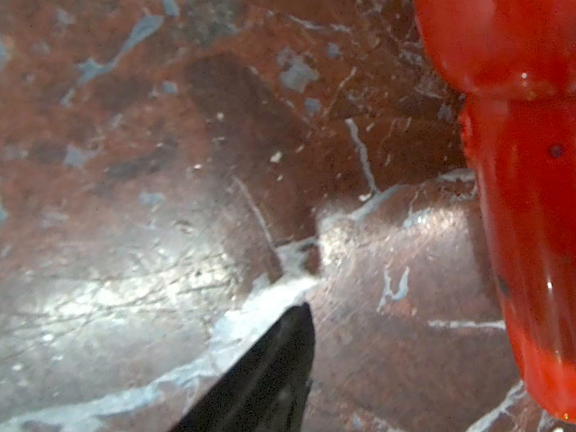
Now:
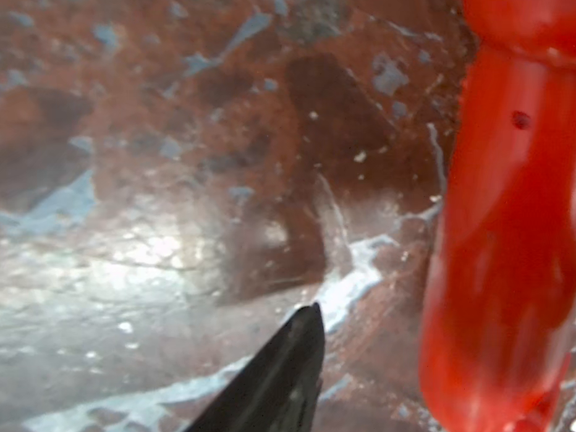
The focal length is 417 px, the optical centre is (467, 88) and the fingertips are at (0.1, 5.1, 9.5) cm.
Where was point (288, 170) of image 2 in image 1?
[200, 173]
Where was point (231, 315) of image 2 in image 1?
[158, 324]
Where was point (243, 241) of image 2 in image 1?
[161, 249]
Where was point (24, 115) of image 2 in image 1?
out of view
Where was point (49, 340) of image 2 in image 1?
out of view
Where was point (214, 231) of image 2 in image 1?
[129, 239]
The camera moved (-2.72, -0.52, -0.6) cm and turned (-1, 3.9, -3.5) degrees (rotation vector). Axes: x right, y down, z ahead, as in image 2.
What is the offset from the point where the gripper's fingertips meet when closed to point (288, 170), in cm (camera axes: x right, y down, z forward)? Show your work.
Same point in image 1: (200, 173)
Lens distortion: small
Corrected for the turn = (200, 173) rotated by (1, -3.9, 3.5) degrees = (154, 151)
Shift in x = 154 − 288 = -134 px
Pixels from centre = 154 − 467 = -313 px
Depth = (focal length × move right − pixels from centre × move ahead) / shift = (417 × (-2.72) − (-313) × (-0.6)) / (-134) = (-1134.24 − 187.8) / (-134) = -1322.04 / (-134) = 9.9 cm
Right of the camera = (x − centre x) × depth / focal length = (288 − 467) × 9.9 / 417 = -4.2 cm
Down from the camera = (y − centre y) × depth / focal length = (170 − 88) × 9.9 / 417 = 1.9 cm
Offset = (right, down, depth) − fingertips = (-4.2, 1.9, 9.9) − (0.1, 5.1, 9.5) = (-4.3, -3.2, 0.4) cm
Between the fingers? no
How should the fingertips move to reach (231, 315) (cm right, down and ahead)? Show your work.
Same point in image 1: (158, 324)
Lens distortion: small
Corrected for the turn = (158, 324) rotated by (1, -3.9, 3.5) degrees = (100, 306)
Shift in x = 100 − 231 = -131 px
Pixels from centre = 100 − 467 = -367 px
Depth = (focal length × move right − pixels from centre × move ahead) / shift = (417 × (-2.72) − (-367) × (-0.6)) / (-131) = (-1134.24 − 220.2) / (-131) = -1354.44 / (-131) = 10.3 cm
Right of the camera ≈ -5.8 cm
Down from the camera ≈ 5.2 cm
Offset = (right, down, depth) − fingertips = (-5.8, 5.2, 10.3) − (0.1, 5.1, 9.5) = (-5.9, 0.1, 0.8) cm
Between the fingers? no
